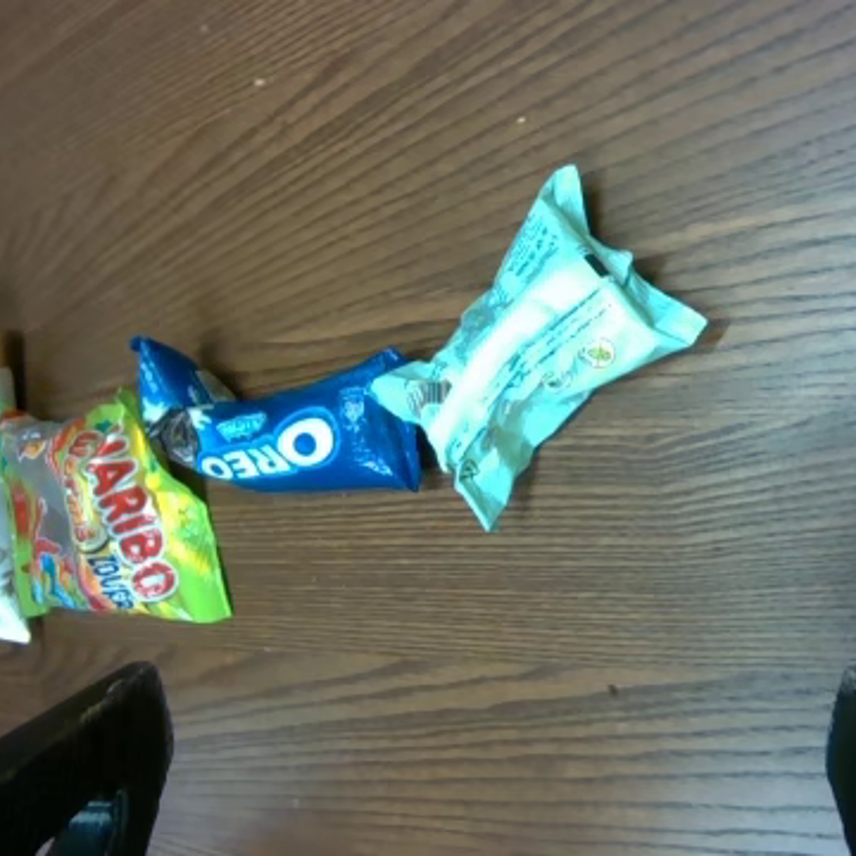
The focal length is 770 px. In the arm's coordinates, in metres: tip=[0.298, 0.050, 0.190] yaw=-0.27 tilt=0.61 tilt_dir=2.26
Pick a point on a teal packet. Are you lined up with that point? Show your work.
Teal packet: at (538, 345)
Spot straight below the gripper: (784, 481)
Offset right in the picture ≈ -0.076 m
Offset up in the picture ≈ 0.046 m
Picture right, in the arm's axes = (cos(yaw), sin(yaw)) = (cos(-0.27), sin(-0.27)) = (0.964, -0.267)
Picture up, in the arm's axes = (-sin(yaw), cos(yaw)) = (0.267, 0.964)
Move = offset right · picture right + offset up · picture up = -0.076 · (0.964, -0.267) + 0.046 · (0.267, 0.964) = (-0.061, 0.065) m
Goal = tip + move = (0.298, 0.050) + (-0.061, 0.065) = (0.237, 0.115) m
Distance to move = √((-0.061)² + 0.065²) = 0.089 m
Lined up (within 0.02 m)? 0.089 ≥ 0.02, so no
